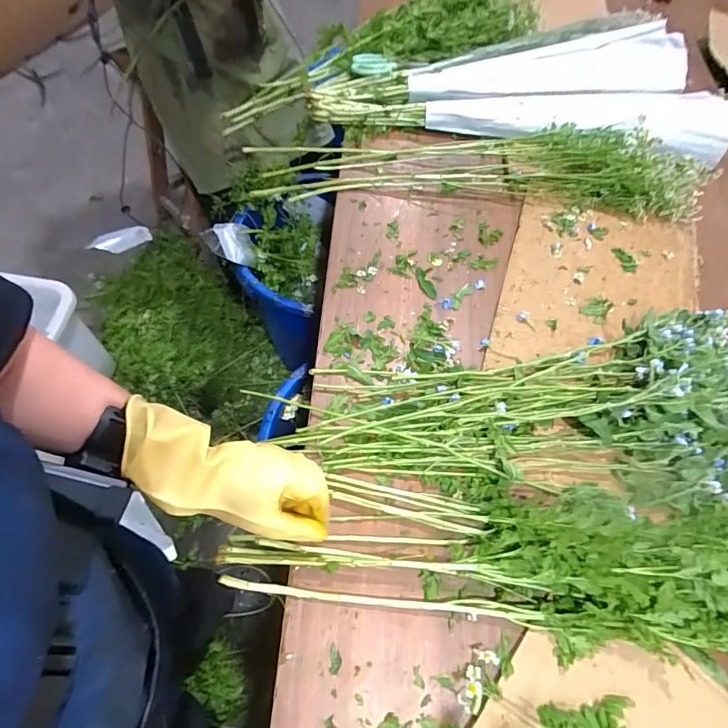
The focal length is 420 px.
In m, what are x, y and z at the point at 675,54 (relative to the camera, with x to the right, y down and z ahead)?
(0.643, -0.640, 0.865)

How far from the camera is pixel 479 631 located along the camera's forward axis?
1.514 ft

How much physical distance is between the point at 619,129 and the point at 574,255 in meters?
0.293

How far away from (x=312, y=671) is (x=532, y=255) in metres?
0.661

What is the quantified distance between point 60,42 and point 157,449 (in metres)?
2.501

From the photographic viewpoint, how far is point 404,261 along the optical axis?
0.687 meters

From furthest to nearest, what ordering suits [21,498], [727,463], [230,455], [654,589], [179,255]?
[179,255], [727,463], [654,589], [230,455], [21,498]

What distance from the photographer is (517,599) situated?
466 millimetres

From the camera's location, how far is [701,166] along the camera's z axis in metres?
0.748

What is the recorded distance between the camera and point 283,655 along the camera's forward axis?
1.442 ft

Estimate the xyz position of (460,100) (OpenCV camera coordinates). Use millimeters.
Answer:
(187, -513, 815)

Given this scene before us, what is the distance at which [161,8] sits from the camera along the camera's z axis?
0.883 meters

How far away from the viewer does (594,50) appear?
87.5 centimetres

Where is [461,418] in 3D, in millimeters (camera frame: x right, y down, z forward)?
(125, 69, 543)

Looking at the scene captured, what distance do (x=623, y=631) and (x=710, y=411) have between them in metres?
0.283

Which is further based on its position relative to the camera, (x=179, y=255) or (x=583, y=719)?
(x=179, y=255)

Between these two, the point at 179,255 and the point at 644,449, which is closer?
the point at 644,449

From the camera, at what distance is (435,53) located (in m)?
0.924

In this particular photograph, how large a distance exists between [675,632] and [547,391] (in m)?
0.287

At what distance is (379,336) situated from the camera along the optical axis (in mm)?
621

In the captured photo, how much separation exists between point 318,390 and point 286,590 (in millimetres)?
241

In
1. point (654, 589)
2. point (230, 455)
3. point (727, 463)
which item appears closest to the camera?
point (230, 455)

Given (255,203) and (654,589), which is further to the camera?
(255,203)
